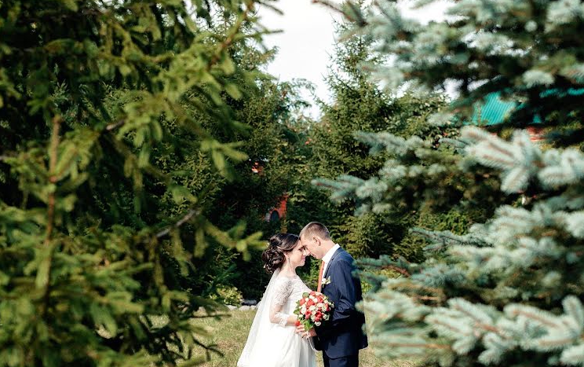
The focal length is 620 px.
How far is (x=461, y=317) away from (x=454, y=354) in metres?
0.30

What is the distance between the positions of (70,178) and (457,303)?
1.93m

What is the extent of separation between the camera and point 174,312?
10.7 ft

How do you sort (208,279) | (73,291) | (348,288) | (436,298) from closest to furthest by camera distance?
(73,291)
(436,298)
(348,288)
(208,279)

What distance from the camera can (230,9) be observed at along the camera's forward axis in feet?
11.6

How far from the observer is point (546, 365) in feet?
9.13

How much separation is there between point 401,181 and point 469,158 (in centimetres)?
42

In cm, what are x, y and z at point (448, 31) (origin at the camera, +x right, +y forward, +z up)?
(78, 305, 76)

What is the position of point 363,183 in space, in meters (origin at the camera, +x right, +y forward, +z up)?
(0.42, 3.61, 0.00)

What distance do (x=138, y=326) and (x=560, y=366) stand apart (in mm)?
1998

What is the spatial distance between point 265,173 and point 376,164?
10.2ft

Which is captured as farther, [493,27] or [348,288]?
[348,288]

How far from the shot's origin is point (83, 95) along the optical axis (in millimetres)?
4153

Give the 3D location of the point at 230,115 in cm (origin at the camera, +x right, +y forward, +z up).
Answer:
(-36, 361, 39)

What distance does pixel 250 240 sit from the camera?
3.10 meters

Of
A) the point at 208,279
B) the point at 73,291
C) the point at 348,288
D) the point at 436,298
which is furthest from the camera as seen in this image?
the point at 208,279

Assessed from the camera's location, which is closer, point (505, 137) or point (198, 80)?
point (198, 80)

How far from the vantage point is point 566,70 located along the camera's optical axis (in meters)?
2.77

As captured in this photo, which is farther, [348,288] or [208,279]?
[208,279]

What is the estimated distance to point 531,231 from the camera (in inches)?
112

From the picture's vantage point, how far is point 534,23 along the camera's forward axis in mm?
2896

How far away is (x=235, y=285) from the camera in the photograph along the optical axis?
1673 centimetres

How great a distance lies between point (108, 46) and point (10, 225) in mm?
1115
